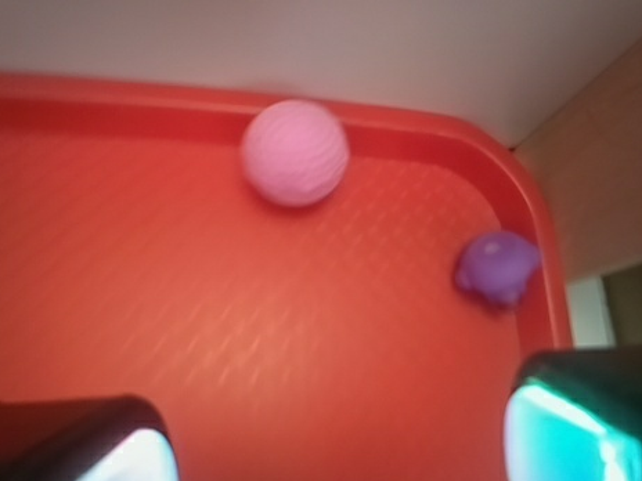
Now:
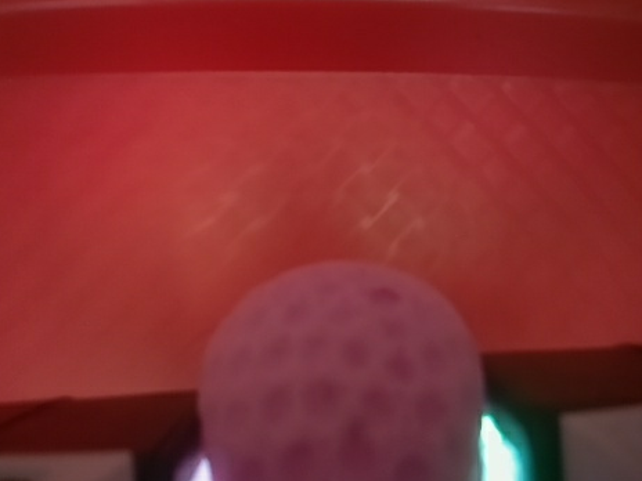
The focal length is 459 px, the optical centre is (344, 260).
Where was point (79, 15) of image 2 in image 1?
[92, 106]
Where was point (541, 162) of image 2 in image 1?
[333, 196]
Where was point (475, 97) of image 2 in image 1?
hidden
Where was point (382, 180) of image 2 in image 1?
[246, 201]
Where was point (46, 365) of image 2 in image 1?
[25, 302]
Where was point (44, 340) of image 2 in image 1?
[28, 285]
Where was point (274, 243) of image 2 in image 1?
[183, 232]
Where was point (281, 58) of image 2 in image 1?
[194, 139]
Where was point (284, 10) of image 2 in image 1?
[197, 112]
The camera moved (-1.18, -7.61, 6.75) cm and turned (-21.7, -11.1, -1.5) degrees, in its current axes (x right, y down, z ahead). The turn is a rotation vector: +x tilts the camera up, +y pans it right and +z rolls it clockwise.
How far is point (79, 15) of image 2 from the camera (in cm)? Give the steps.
In image 1: (92, 106)
Lens distortion: too large to triangulate
Depth ≈ 8.2 cm
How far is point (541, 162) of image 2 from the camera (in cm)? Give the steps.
In image 1: (333, 196)
Lens distortion: small
Without the rotation = (333, 196) rotated by (21.7, 11.1, 1.5) degrees = (433, -4)
Shift in y = -4 - 162 = -166 px
Pixels from centre = -4 - 260 = -264 px
Depth = (focal length * move down - pixels from centre * move ahead) / shift = (459 * (-7.61) - (-264) * 6.75) / (-166) = (-3492.99 - (-1782)) / (-166) = -1710.99 / (-166) = 10.3 cm
